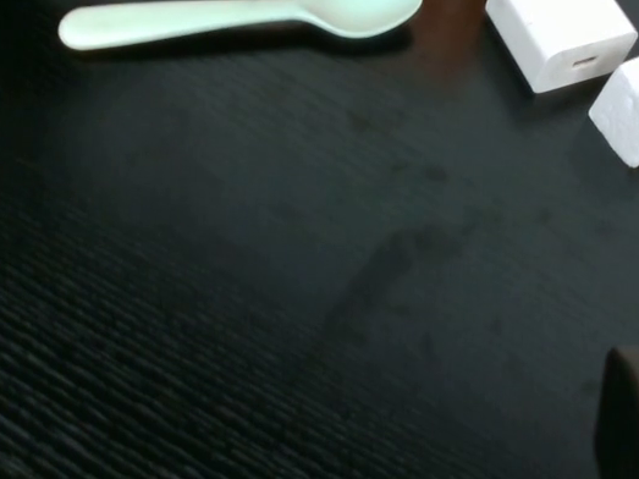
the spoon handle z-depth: 0.327 meters.
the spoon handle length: 0.105 meters.
